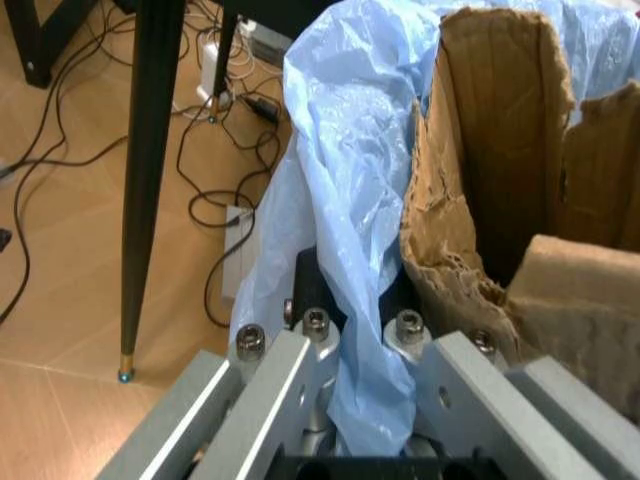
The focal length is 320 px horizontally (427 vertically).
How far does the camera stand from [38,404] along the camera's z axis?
2.227ft

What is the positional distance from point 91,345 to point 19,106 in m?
0.65

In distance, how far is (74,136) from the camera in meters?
0.99

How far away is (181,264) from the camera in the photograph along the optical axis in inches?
36.39

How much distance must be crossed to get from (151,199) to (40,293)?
21.23 inches

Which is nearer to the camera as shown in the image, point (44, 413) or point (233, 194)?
point (44, 413)

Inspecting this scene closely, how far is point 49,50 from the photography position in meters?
1.05

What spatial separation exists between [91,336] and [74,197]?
0.33 m

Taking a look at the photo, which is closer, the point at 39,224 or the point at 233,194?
the point at 39,224

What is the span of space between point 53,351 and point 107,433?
19.4 cm

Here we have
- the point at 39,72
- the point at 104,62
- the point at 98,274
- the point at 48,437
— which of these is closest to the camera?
the point at 48,437

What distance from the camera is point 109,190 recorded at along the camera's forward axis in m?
0.95

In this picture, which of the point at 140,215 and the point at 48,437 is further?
the point at 48,437

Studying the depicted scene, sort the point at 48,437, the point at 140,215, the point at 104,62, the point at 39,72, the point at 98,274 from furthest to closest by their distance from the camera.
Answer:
the point at 104,62
the point at 39,72
the point at 98,274
the point at 48,437
the point at 140,215

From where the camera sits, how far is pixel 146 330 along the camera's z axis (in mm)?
815

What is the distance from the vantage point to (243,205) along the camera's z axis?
3.593 feet

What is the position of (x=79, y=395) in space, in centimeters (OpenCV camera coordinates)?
(-52.7, 24.2, 70.9)

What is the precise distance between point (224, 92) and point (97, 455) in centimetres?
96.0

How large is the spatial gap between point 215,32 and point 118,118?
23.89 inches

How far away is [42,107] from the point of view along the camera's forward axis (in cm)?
99.1

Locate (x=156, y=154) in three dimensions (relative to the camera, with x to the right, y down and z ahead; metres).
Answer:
(-0.215, -0.094, 0.427)

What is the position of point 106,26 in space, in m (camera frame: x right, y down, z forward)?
(-0.826, -0.653, 1.243)

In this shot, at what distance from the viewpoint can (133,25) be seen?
4.251ft
